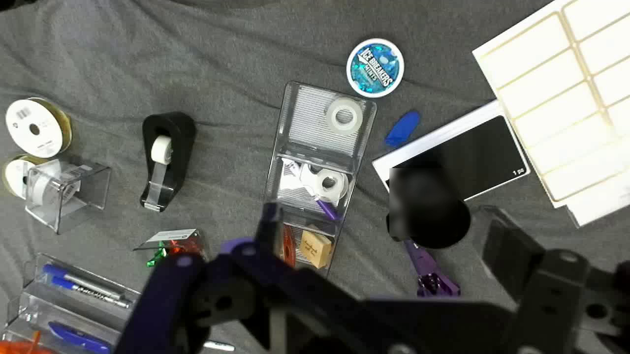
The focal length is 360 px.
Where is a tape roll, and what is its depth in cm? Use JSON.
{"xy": [330, 117], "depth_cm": 54.4}
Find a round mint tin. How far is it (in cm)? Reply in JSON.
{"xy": [374, 67], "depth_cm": 50.6}
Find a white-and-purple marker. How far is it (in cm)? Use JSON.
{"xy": [326, 209], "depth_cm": 59.7}
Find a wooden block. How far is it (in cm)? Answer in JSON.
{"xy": [315, 248], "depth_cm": 59.4}
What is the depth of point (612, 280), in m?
0.111
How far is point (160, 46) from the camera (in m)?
0.539
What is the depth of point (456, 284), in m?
0.634
